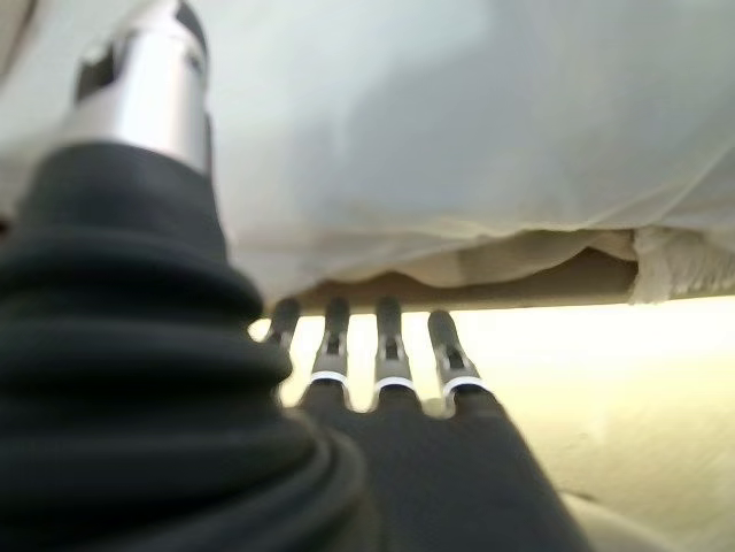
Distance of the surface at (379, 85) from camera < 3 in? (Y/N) N
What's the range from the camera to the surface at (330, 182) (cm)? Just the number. 21.4
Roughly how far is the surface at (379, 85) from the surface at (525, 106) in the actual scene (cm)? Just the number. 7.5
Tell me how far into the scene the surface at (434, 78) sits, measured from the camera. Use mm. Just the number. 186
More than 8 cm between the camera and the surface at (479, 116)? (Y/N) Y
